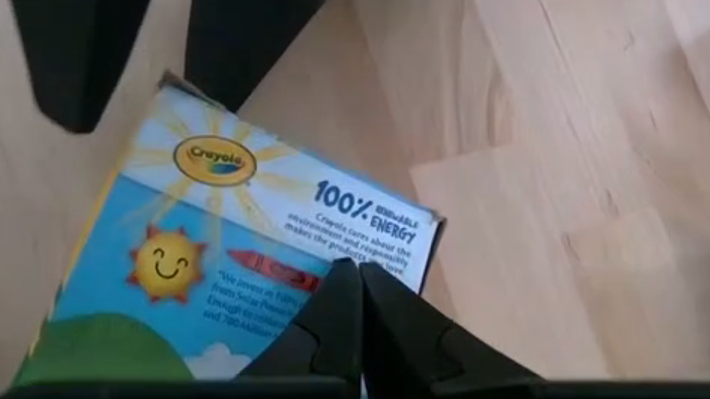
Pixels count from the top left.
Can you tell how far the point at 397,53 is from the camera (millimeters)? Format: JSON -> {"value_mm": 153}
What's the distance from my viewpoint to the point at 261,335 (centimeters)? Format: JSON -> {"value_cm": 11}
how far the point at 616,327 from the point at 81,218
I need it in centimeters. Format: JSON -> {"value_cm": 16}
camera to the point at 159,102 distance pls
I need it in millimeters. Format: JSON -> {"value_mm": 113}
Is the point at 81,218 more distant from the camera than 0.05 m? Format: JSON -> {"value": true}
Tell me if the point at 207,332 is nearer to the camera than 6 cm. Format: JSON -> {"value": false}
